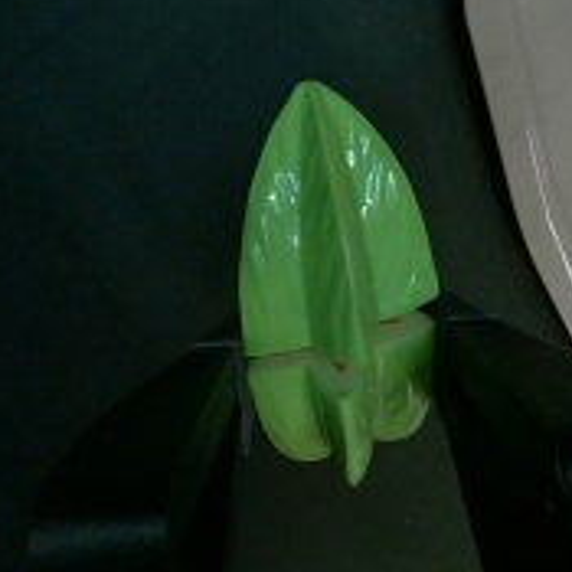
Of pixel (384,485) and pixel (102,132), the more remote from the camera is pixel (384,485).
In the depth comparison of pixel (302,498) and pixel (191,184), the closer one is pixel (191,184).
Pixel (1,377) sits 7.5 inches from the camera.
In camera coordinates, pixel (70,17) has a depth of 6.1 inches.
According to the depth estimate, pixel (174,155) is 6.6 inches from the camera.
